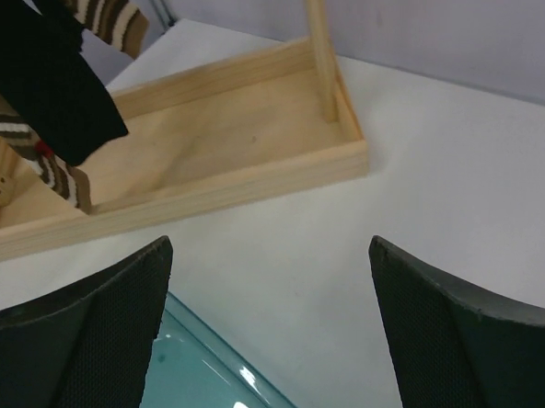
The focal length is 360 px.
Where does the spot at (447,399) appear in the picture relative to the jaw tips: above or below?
below

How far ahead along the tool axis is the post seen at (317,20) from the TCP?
approximately 11.7 in

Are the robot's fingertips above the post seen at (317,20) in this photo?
no

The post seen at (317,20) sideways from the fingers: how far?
1.9 in to the right

